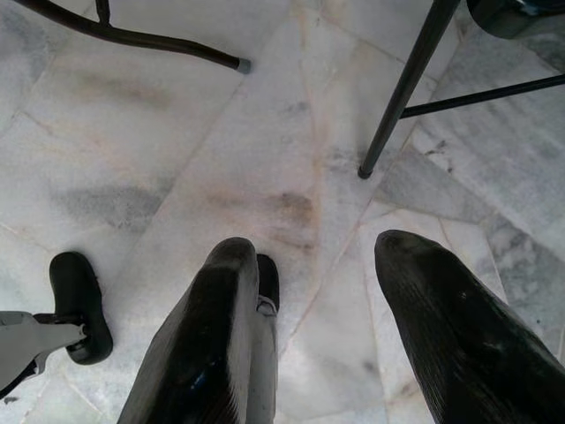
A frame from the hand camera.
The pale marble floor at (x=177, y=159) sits 64.8 centimetres from the camera.
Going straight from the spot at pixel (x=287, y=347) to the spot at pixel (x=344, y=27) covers 59.6 centimetres.
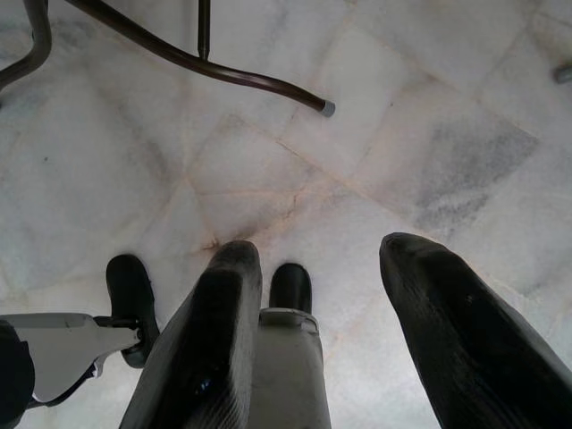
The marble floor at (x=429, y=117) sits 64.5 centimetres from the camera.
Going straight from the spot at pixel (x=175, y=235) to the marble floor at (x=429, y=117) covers 50.1 centimetres.
